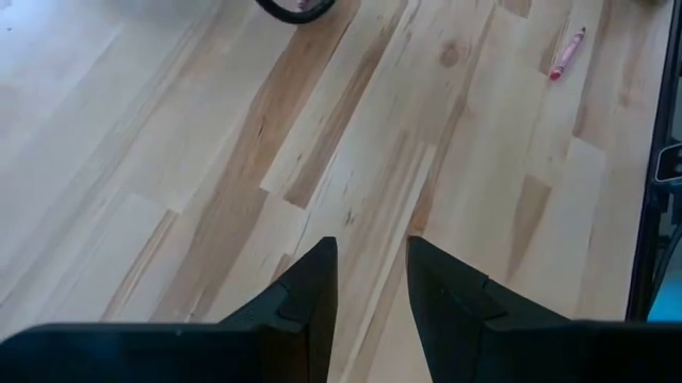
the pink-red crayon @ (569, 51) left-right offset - right by 25.3 cm
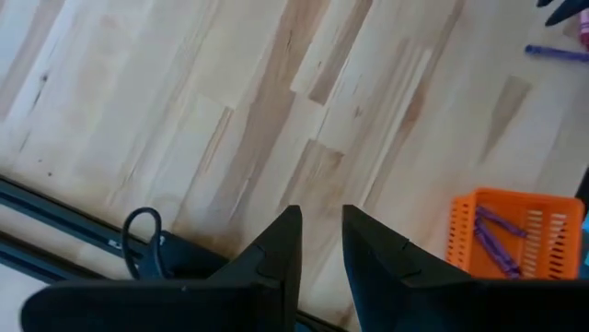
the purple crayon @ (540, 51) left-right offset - right by 27.8 cm
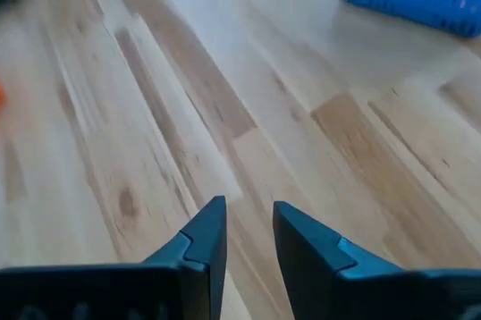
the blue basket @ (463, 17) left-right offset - right by 17.0 cm
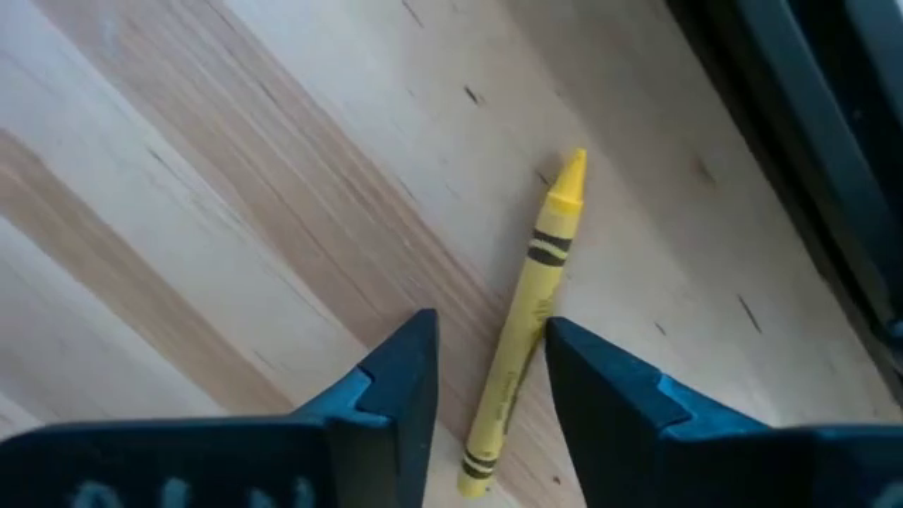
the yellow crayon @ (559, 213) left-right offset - right by 1.0 cm
